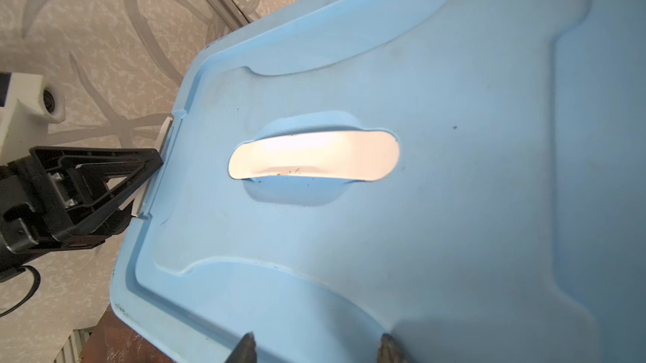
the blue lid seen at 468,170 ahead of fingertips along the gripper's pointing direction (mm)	27
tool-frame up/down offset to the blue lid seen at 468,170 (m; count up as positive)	0.055
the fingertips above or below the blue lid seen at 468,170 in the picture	below
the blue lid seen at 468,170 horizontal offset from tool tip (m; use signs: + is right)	0.059
